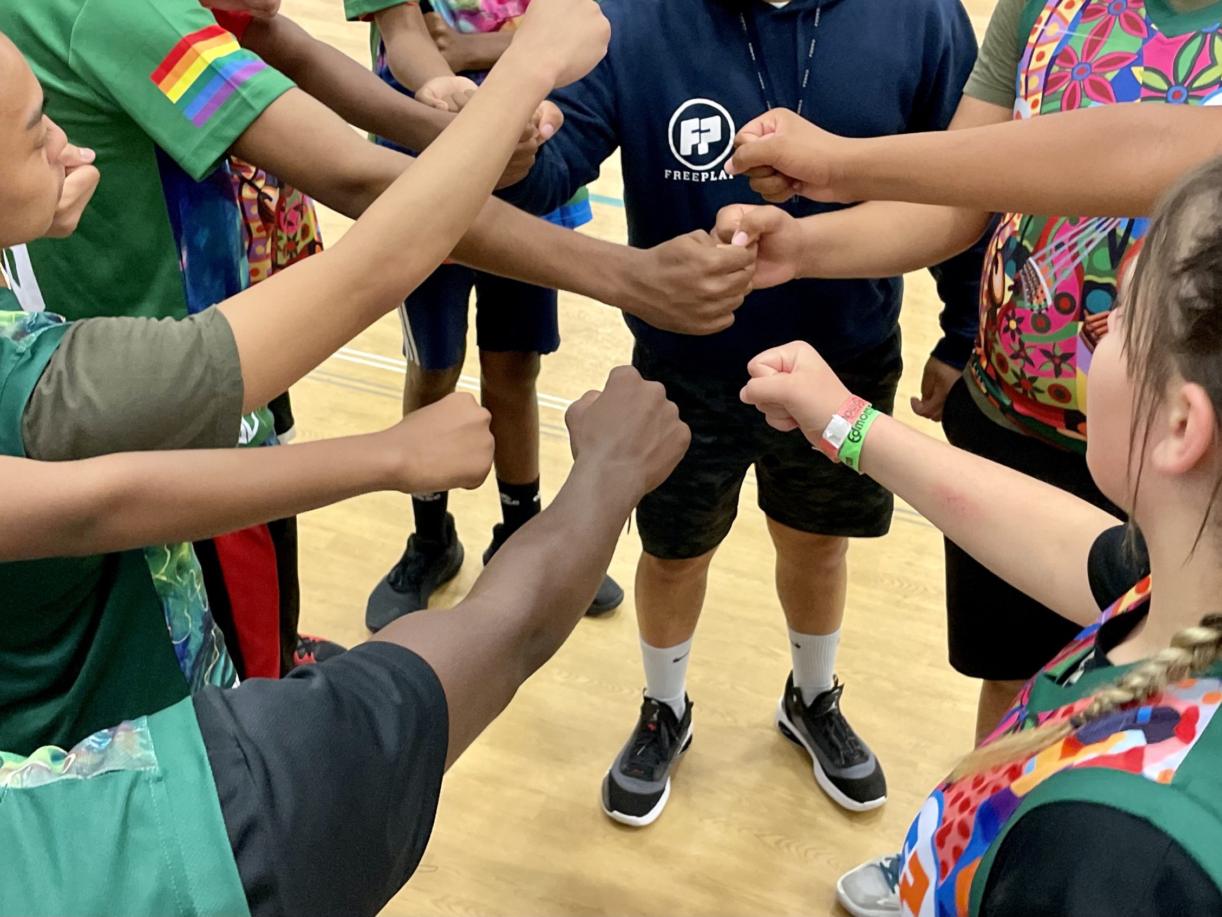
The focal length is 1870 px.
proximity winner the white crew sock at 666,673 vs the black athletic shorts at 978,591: the black athletic shorts
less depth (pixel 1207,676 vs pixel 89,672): pixel 1207,676
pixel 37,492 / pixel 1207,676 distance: 113 cm
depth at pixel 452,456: 206 cm
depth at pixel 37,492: 187 cm
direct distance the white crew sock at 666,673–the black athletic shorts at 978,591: 68 cm
